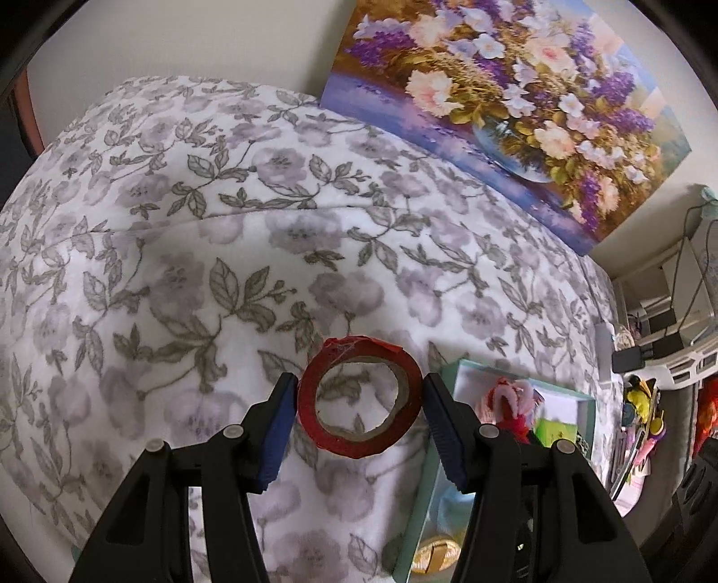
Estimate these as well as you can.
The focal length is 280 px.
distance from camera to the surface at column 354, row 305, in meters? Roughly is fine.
The surface at column 354, row 305 sits about 0.26 m away.

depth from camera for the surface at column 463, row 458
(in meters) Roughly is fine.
It's about 0.07 m away.

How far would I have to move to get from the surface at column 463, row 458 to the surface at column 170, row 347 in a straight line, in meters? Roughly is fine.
Looks like 0.23 m.

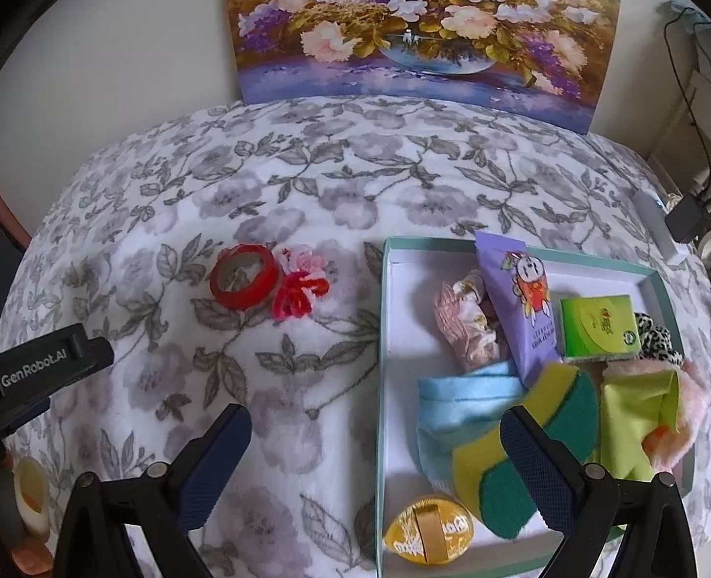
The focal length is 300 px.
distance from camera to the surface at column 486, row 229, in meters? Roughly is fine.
The surface at column 486, row 229 sits about 0.26 m away.

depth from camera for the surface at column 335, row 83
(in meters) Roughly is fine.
It's about 0.39 m away.

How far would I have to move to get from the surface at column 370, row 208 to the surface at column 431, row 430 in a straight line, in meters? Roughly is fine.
Looks like 0.20 m.

